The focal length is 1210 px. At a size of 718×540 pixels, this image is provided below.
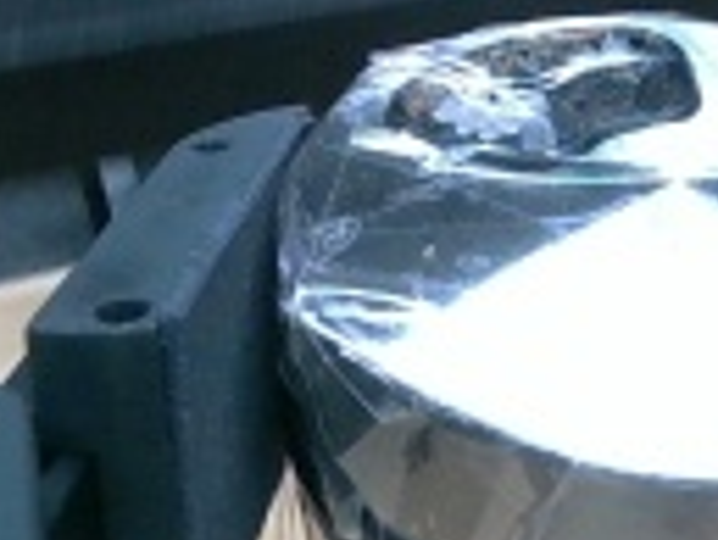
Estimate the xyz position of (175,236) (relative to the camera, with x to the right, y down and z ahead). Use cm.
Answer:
(-1.2, -0.2, 8.2)

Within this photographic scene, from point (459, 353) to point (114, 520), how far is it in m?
0.023

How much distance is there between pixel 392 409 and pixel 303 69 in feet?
0.226

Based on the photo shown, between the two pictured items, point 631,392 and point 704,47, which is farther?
point 704,47

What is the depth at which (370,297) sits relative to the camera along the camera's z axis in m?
0.077

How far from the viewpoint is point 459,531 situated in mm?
71

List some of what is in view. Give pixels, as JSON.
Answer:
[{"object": "glass jar", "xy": [676, 381]}]

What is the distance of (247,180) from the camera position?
8.9cm

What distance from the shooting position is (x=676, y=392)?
2.69 inches

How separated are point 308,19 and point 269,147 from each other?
41 mm

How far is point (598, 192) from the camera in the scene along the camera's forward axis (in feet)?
0.272

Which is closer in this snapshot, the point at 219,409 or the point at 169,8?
the point at 219,409

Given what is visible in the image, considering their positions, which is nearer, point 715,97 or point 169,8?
point 715,97

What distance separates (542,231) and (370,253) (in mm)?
12

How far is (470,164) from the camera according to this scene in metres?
0.087

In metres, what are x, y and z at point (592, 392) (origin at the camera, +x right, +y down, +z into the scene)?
(0.013, 0.007, 0.069)

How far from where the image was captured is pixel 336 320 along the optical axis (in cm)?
7.6

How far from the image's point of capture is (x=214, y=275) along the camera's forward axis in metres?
0.078
